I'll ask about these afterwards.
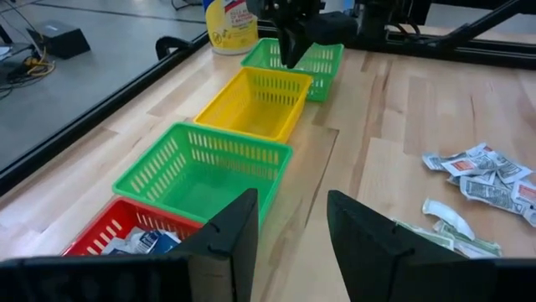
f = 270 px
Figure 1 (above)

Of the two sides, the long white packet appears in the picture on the right.
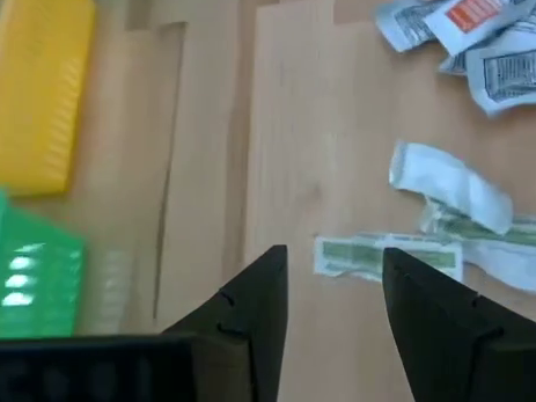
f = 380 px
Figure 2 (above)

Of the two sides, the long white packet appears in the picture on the right.
